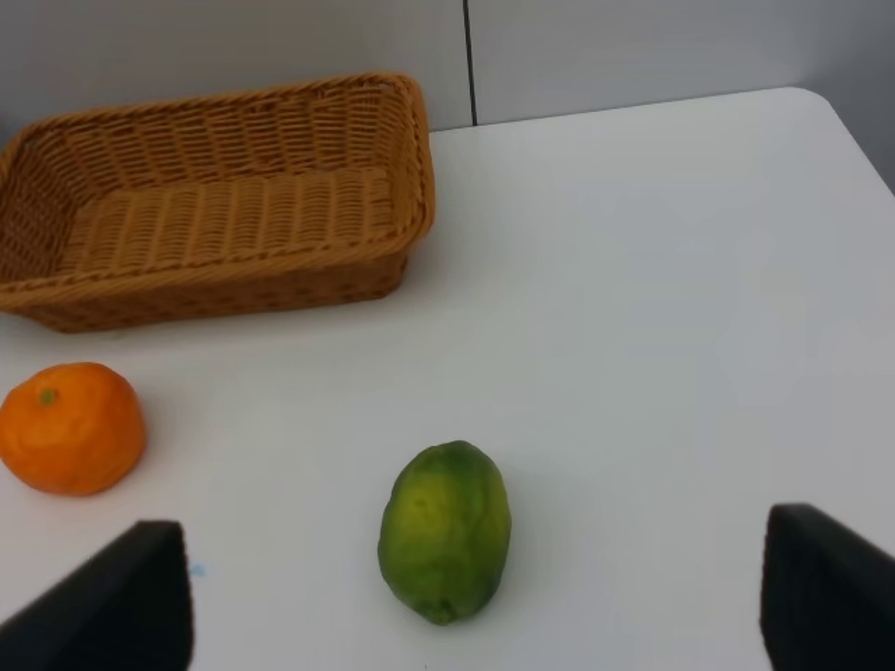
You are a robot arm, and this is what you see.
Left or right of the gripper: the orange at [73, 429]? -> left
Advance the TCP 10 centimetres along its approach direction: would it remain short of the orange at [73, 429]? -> yes
